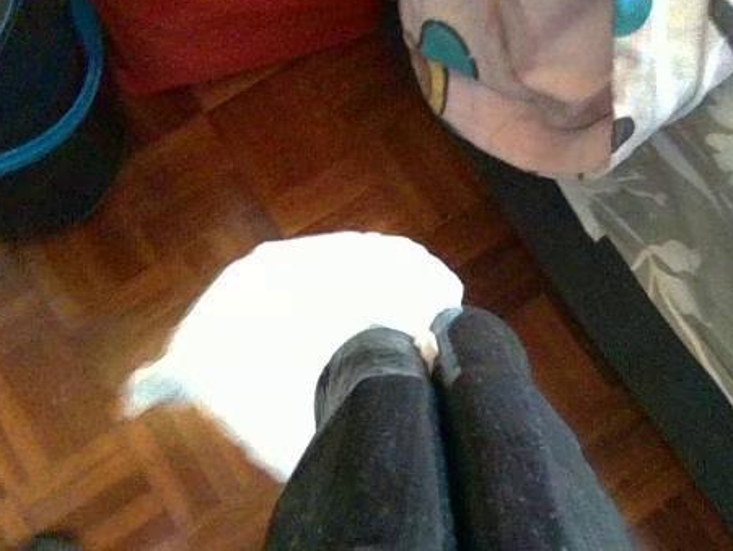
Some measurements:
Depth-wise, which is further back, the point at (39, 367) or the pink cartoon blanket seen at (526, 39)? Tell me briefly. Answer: The point at (39, 367), it's more distant.
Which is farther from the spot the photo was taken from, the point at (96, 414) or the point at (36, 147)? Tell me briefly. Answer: The point at (96, 414) is further away.
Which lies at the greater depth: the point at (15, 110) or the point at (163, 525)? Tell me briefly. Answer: My answer is the point at (163, 525).
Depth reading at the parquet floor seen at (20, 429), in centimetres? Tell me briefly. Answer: The parquet floor seen at (20, 429) sits about 68.6 cm away.
